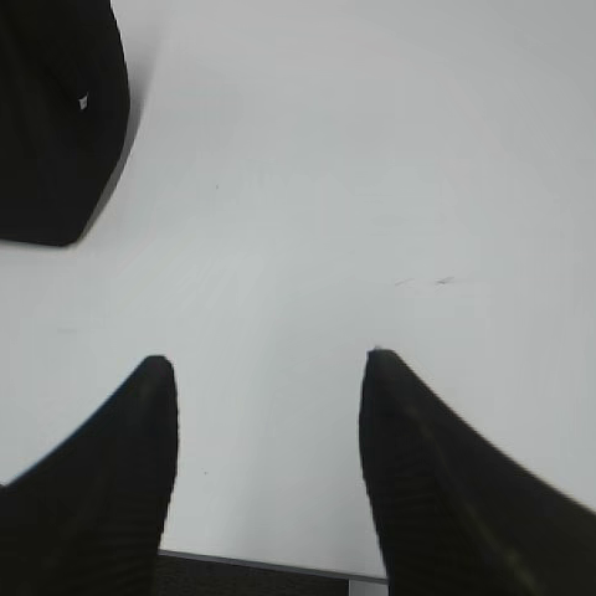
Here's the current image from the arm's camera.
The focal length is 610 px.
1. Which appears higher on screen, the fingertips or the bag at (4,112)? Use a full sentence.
In the shot, the bag at (4,112) appears higher than the fingertips.
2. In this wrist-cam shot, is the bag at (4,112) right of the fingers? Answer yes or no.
No
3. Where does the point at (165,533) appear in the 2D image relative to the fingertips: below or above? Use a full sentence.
In the 2D image, the point at (165,533) is below the fingertips.
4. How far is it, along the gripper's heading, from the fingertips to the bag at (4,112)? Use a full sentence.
The bag at (4,112) lies ahead of the gripper tips, along the gripper axis, by 10.0 in.
